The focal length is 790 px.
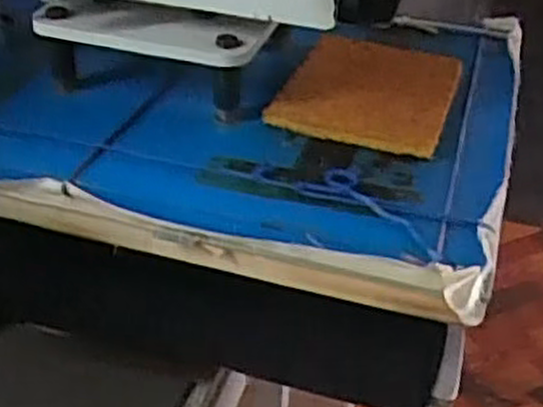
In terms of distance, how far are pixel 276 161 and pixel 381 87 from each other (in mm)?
145

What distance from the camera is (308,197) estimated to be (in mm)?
562

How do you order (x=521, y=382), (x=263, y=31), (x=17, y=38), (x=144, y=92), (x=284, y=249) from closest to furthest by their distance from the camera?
(x=284, y=249) → (x=263, y=31) → (x=144, y=92) → (x=17, y=38) → (x=521, y=382)

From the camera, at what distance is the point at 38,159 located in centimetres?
60.4

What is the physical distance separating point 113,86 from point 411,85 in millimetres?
264

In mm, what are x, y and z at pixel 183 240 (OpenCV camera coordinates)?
(-63, 27, 566)

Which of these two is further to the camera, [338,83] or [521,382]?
[521,382]

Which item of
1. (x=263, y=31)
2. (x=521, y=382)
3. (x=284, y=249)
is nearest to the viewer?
(x=284, y=249)

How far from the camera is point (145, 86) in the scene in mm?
687

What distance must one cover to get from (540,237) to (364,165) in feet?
6.427

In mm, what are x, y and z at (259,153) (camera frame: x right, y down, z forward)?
(-9, -39, 612)

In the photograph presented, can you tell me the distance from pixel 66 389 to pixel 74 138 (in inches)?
9.57

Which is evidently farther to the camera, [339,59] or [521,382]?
[521,382]

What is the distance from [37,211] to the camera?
1.959 ft

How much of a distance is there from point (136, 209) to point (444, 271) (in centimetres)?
21.8

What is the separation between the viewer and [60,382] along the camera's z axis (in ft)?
2.336

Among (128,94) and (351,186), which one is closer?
(351,186)

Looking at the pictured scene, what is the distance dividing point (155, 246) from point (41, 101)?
17.9 centimetres

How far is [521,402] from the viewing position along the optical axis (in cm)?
184.0

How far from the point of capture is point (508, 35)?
0.808m

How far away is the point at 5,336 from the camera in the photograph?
0.699 metres

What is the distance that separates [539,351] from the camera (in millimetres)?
1982

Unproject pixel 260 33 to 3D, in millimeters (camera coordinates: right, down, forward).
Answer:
(-8, -134, 617)
